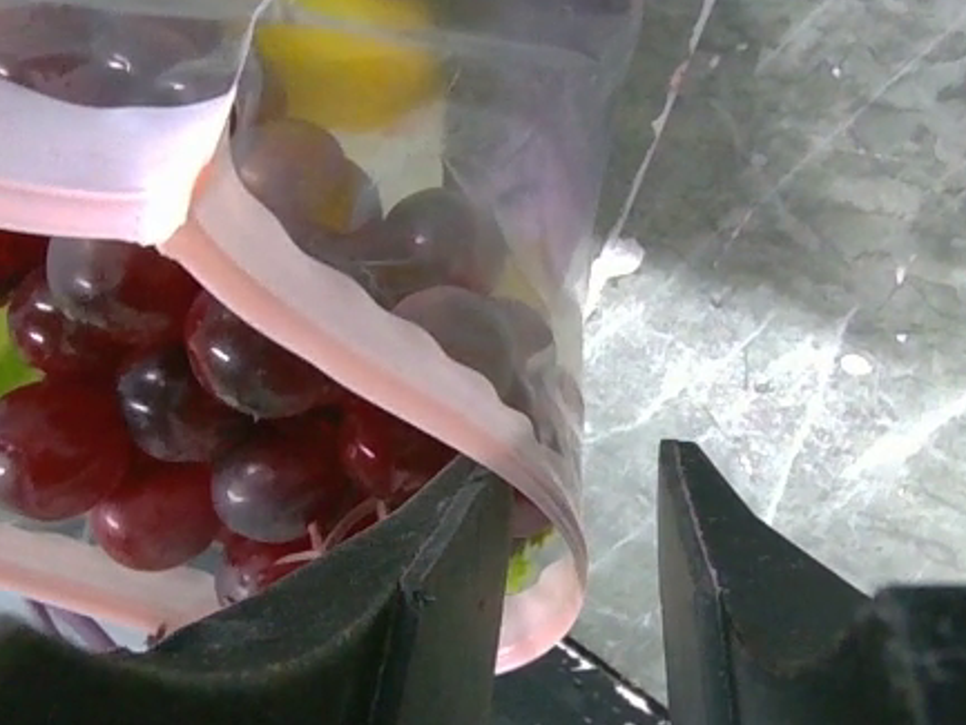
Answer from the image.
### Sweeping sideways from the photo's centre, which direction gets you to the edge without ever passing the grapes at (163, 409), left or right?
right

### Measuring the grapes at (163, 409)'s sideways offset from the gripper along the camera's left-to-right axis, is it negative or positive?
negative

